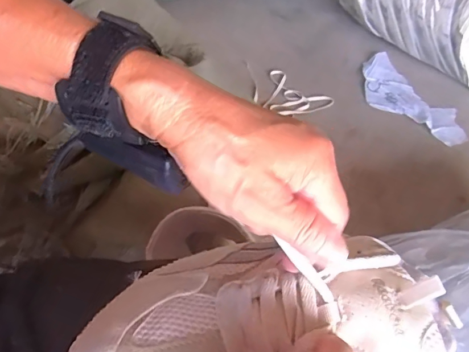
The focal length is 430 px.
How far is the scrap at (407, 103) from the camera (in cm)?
93.4
